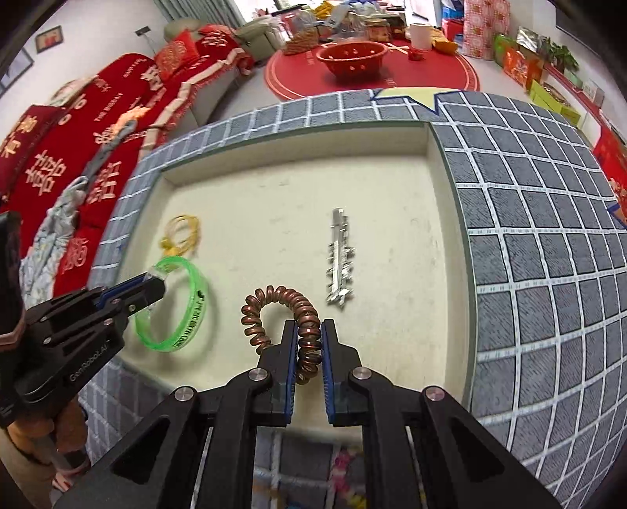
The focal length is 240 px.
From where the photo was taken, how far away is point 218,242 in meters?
0.198

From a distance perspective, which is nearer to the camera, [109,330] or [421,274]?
[109,330]

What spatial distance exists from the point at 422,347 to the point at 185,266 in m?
0.171

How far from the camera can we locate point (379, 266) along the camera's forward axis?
0.151 metres

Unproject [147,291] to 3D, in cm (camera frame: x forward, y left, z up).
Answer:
(15.5, 12.2, -1.8)

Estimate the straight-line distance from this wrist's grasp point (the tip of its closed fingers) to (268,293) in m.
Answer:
0.032

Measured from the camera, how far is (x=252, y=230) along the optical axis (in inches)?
7.50

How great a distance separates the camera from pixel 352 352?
0.087 meters

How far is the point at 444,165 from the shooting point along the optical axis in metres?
0.131

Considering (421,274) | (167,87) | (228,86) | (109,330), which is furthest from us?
(228,86)

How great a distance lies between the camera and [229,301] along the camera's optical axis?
17.2 cm

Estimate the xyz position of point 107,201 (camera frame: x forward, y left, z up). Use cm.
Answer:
(65.2, 74.9, 24.9)

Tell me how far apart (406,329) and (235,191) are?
18.8 centimetres

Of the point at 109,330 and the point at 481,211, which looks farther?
the point at 481,211

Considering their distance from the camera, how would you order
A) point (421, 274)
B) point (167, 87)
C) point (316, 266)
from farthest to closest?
point (167, 87) → point (316, 266) → point (421, 274)

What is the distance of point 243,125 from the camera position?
275 mm

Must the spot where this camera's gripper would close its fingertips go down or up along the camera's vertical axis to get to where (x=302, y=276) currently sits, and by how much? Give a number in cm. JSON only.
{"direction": "up", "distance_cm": 3.0}

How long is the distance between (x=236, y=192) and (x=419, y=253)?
0.168m

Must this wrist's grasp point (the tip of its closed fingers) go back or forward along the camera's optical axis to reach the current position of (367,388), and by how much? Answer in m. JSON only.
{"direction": "back", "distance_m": 0.063}

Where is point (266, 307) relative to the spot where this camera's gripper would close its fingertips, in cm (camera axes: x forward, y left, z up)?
(3.3, 2.9, 0.9)

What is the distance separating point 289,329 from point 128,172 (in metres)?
1.015

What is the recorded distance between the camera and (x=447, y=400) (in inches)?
2.20

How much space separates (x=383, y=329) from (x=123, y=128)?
1387mm

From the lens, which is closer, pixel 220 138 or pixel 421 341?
pixel 421 341

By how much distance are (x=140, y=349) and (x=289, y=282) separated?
166mm

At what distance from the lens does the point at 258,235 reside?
18.7 cm

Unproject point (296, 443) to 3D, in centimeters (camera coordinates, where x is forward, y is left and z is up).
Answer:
(12.4, 0.7, -11.3)
